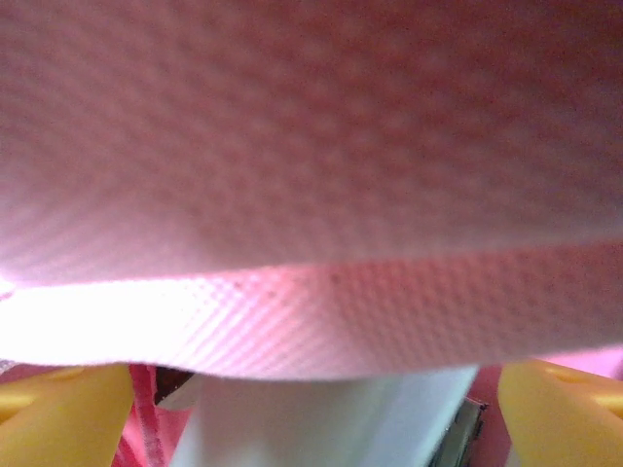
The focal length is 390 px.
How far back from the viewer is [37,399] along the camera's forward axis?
0.233 ft

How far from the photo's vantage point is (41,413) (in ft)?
0.220

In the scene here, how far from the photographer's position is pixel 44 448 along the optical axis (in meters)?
0.067

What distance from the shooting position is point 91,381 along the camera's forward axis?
0.081 m

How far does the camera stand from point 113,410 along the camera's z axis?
88 mm

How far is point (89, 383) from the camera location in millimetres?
79

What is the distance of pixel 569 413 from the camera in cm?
7.0

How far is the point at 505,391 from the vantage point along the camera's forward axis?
0.092 m

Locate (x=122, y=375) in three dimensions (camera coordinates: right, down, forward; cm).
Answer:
(-4.5, 3.3, 9.2)

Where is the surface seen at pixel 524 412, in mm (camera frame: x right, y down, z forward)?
(48, 39, 85)

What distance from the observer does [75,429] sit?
0.075 meters
